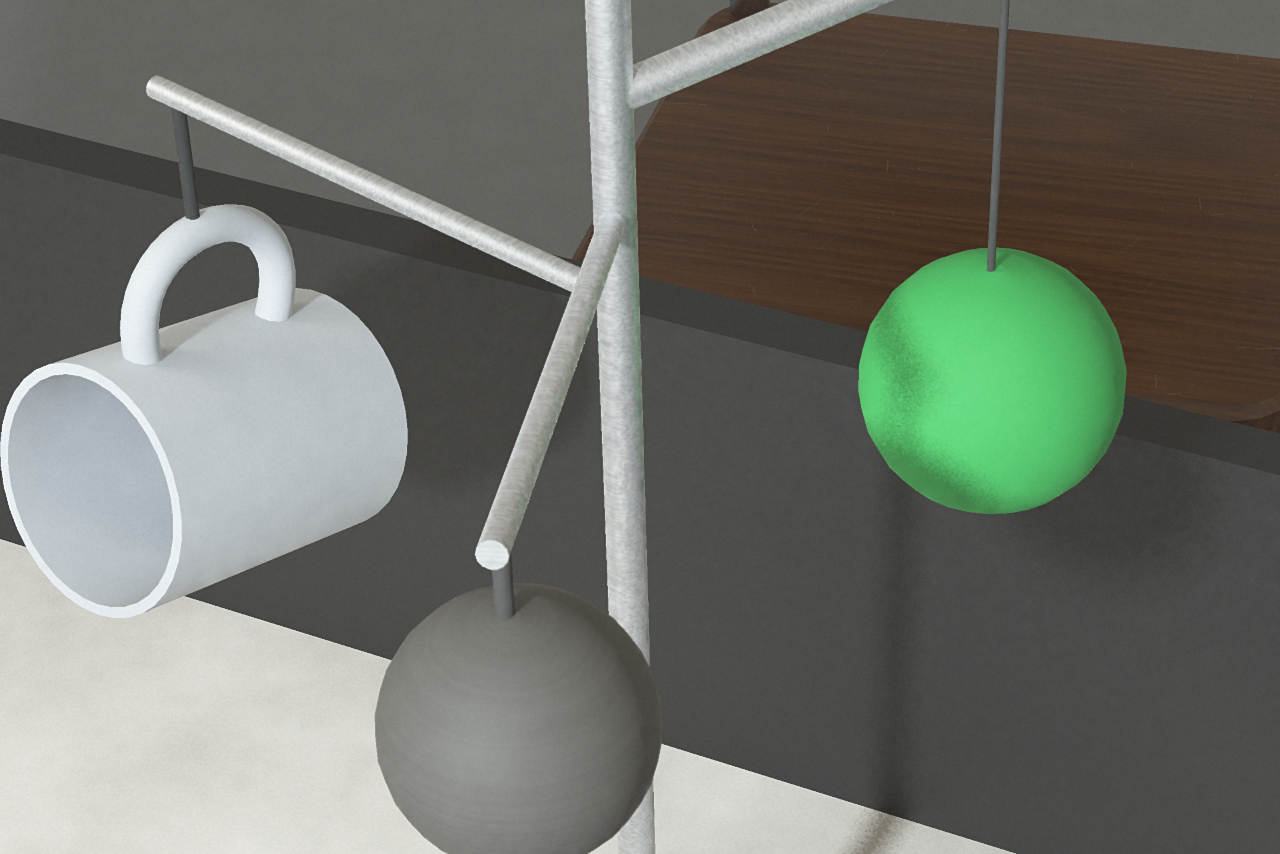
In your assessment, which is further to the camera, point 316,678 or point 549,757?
point 316,678

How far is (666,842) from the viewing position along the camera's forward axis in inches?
39.59

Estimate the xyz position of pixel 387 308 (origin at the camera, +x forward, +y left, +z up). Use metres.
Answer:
(0.991, 0.083, 0.039)

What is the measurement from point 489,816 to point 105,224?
52.0 cm

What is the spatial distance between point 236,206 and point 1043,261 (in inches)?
8.40

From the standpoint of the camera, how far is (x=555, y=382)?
59.9 cm

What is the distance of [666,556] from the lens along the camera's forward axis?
0.99 m

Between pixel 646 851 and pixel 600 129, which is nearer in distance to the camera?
pixel 600 129

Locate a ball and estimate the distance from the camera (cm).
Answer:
[518, 725], 55.0 cm

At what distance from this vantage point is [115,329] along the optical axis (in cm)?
105.6

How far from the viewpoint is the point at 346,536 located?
1.06 meters

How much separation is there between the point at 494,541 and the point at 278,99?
241.8cm

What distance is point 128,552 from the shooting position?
0.82 metres

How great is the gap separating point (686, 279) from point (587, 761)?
124.7 centimetres

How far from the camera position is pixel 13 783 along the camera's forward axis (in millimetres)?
1037

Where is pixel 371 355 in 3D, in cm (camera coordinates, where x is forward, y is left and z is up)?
(82.5, 7.4, 2.0)

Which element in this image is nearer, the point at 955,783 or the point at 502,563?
the point at 502,563

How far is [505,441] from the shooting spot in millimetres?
1000
